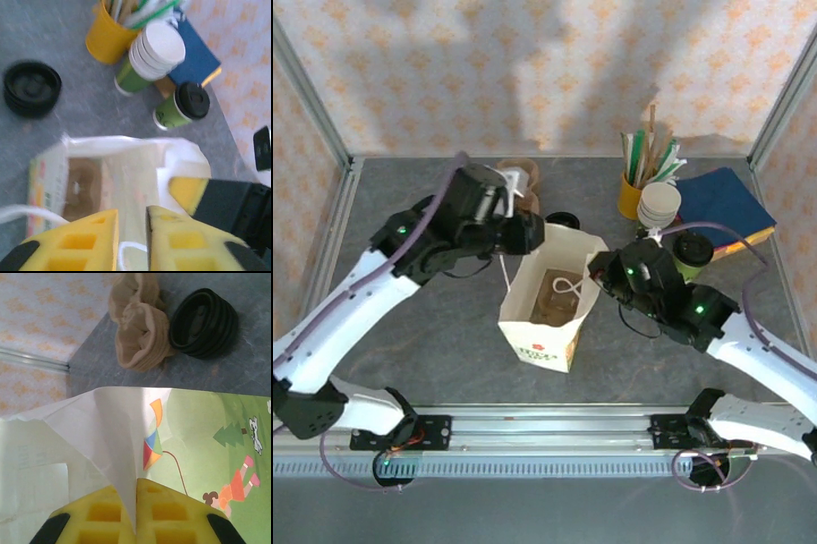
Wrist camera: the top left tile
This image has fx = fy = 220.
remaining fingertip advance to the paper bag at column 138, row 164: 4.7 inches
hand lateral shift for the paper bag at column 138, row 164: right by 0.2 inches
